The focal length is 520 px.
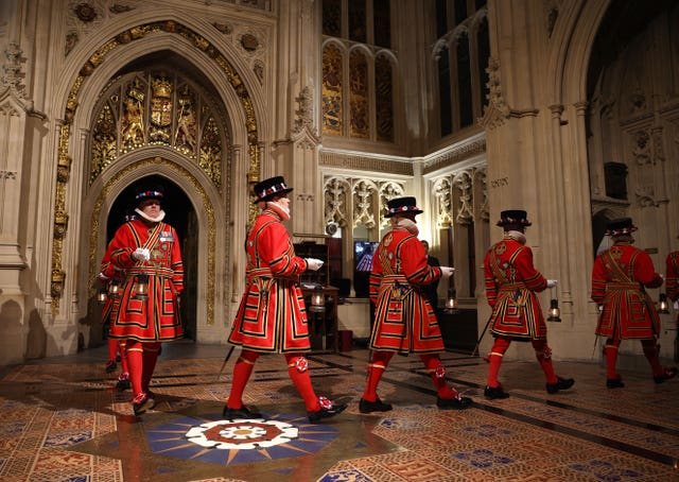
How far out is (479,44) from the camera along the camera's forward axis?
10922mm

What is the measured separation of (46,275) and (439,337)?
6665 millimetres

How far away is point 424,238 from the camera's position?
37.4 feet

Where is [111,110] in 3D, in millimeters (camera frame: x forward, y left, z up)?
(9852, 4315, 2465)

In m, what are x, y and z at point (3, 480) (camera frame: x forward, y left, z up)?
(2.45, 1.59, -1.13)

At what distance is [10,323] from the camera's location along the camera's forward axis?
7133mm

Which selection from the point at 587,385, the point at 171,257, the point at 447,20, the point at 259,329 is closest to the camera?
the point at 259,329

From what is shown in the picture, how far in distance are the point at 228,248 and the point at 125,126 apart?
3.04 metres

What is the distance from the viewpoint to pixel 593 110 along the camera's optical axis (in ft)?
31.2

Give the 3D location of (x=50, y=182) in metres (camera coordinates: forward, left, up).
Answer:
(8.20, 4.56, 0.93)

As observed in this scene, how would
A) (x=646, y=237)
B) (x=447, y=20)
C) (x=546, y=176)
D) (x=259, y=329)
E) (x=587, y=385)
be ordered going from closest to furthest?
(x=259, y=329)
(x=587, y=385)
(x=546, y=176)
(x=646, y=237)
(x=447, y=20)

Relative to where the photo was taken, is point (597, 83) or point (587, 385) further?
point (597, 83)

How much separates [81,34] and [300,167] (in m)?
4.35

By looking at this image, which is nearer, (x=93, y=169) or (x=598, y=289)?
(x=598, y=289)

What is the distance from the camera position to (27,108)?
7.73 meters

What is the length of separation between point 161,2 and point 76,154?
3253 millimetres

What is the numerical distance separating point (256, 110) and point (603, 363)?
7301mm

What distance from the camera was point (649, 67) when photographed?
30.5ft

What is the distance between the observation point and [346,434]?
3.29 meters

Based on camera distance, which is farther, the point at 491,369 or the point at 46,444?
the point at 491,369

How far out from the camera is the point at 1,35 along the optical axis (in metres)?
7.92

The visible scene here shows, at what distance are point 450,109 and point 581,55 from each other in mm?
3974

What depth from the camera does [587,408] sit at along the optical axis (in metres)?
4.10
